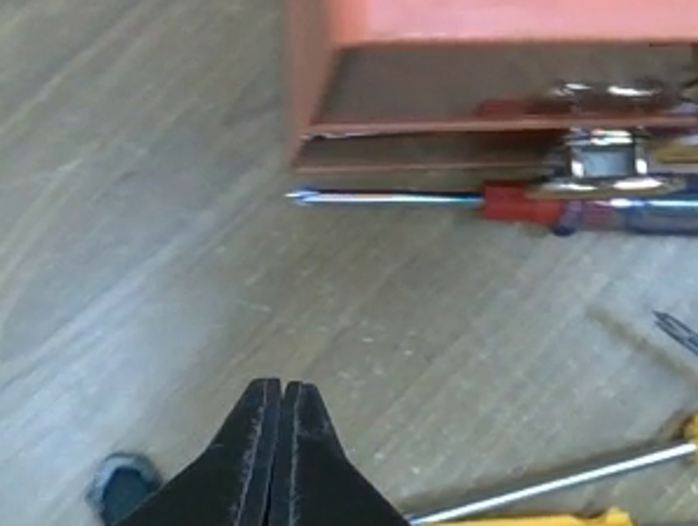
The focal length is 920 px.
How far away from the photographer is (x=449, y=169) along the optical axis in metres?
0.268

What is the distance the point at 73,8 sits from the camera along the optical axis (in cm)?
26.6

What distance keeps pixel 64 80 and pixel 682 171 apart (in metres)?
0.188

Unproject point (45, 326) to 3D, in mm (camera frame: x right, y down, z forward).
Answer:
(-88, 18, 263)

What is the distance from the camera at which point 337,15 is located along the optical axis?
4.98 inches

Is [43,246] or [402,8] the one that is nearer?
[402,8]

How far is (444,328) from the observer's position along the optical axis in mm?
276

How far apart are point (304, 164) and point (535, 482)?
0.117 m

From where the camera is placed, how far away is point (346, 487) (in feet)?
0.320

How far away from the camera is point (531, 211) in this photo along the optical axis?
0.871 ft

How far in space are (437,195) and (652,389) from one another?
0.090 m

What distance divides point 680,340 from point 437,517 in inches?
3.42

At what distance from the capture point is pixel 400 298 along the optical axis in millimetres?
275

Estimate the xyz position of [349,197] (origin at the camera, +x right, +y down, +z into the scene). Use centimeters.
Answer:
(0.0, -1.9, 26.7)

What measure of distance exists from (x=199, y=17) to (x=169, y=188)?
51 mm

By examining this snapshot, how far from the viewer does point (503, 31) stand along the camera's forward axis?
4.95 inches

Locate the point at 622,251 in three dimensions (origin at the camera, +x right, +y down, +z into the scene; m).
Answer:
(0.084, -0.003, 0.283)

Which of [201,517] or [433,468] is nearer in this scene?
[201,517]

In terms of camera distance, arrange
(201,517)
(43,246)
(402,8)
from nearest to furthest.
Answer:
(201,517) → (402,8) → (43,246)

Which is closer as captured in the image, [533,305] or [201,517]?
[201,517]

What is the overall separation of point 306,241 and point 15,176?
8.7 cm

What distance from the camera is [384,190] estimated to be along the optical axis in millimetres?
272

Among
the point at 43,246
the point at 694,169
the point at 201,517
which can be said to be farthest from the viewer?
the point at 694,169
